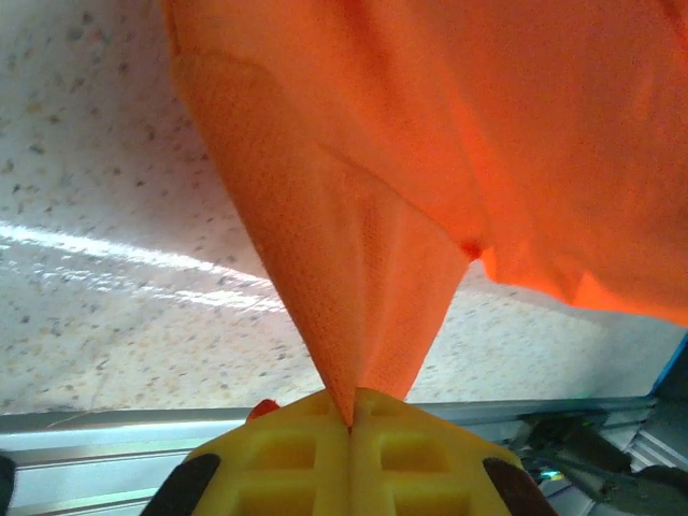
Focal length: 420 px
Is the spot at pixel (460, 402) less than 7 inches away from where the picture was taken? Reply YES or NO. NO
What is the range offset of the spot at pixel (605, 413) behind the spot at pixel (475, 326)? approximately 9.6 inches
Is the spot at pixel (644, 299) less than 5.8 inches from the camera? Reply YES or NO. NO
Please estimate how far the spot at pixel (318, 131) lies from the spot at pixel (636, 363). approximately 22.3 inches
